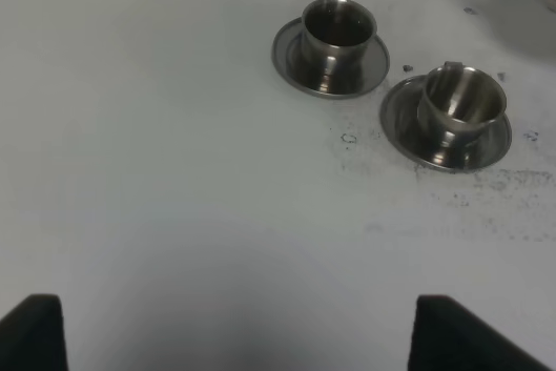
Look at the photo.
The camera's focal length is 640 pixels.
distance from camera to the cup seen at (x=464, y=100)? It's roughly 0.467 m from the lens.
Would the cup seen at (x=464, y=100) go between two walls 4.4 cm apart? No.
